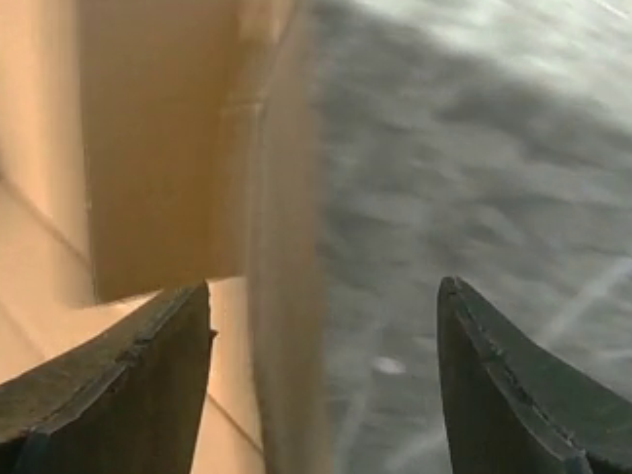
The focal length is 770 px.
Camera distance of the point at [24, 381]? approx. 97mm
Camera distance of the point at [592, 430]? approx. 77mm
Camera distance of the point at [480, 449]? approx. 98mm
